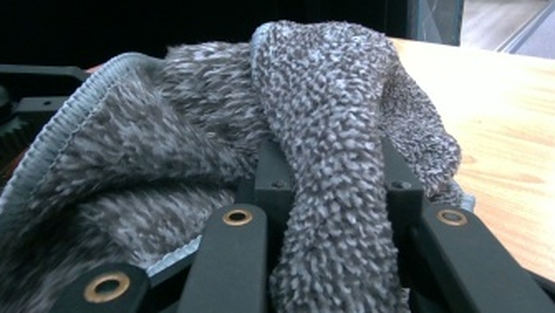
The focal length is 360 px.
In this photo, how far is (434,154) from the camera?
4.42 inches

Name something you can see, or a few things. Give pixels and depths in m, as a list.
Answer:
- grey knitted cloth (317, 146): 0.076 m

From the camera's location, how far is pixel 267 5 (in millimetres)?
1377

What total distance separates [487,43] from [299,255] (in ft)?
7.697

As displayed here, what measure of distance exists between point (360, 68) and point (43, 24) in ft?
3.330

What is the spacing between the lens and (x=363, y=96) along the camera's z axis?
0.080m

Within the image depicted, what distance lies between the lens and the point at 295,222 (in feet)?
0.238

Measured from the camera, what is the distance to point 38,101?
0.519 ft

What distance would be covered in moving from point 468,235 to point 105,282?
0.203ft

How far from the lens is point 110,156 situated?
92 mm

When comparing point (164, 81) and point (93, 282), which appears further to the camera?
point (164, 81)

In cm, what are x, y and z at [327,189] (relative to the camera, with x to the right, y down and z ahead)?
(1.0, 0.6, 7.1)

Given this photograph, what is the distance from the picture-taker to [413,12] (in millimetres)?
1402

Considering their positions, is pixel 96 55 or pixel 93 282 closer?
pixel 93 282

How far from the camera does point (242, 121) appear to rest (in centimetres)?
10.1

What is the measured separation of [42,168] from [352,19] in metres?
1.484

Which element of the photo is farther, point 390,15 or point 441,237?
point 390,15

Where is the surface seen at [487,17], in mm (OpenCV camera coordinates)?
(1430, -944, 2322)
